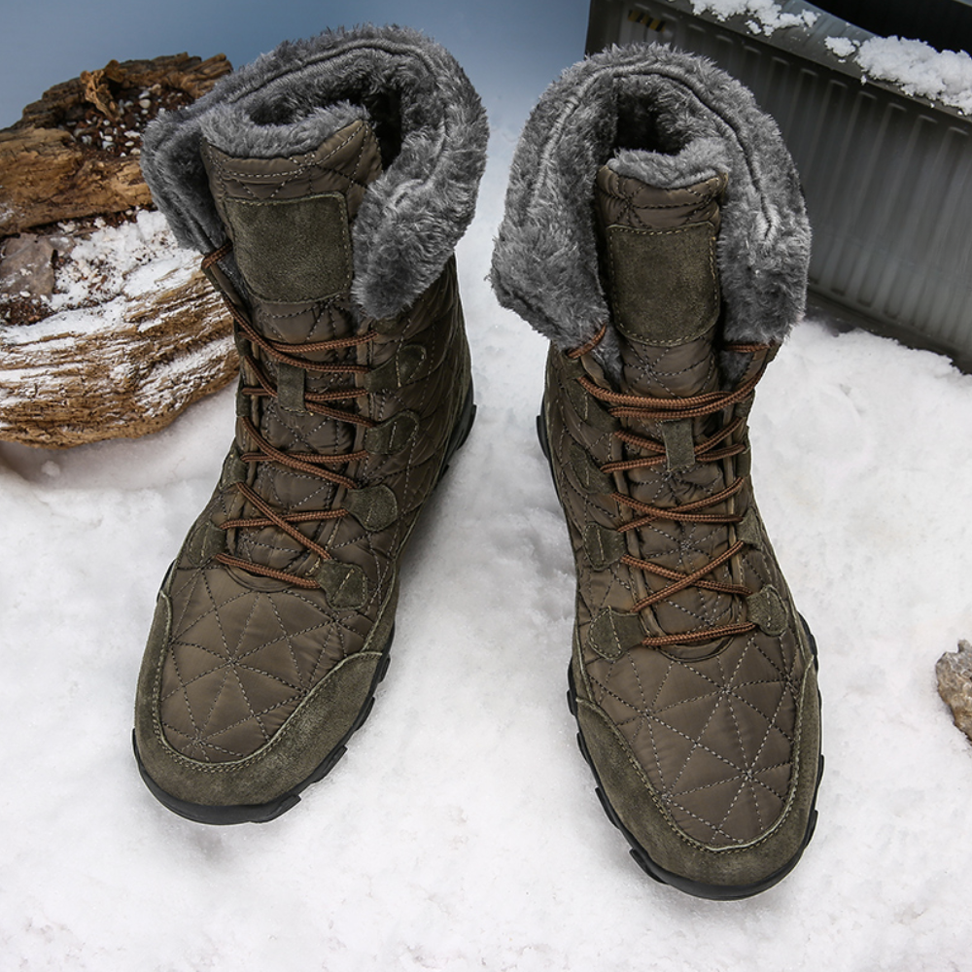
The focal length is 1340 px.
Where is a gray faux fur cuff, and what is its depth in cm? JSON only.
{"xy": [317, 110], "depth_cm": 48.4}
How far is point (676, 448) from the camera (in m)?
0.501
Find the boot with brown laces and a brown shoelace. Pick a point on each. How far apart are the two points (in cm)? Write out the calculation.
Boot with brown laces: at (668, 454), depth: about 50.3 cm
Brown shoelace: at (290, 457), depth: about 53.4 cm
Difference in the image plane: about 14.6 cm
Depth difference = 53.4 - 50.3 = 3.1 cm
Total distance = sqrt(difference in the image plane^2 + depth difference^2) = sqrt(14.6^2 + 3.1^2) = 14.9 cm
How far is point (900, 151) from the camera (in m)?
0.618
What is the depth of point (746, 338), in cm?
48.1
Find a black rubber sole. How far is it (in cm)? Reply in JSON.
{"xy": [630, 838], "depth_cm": 50.2}
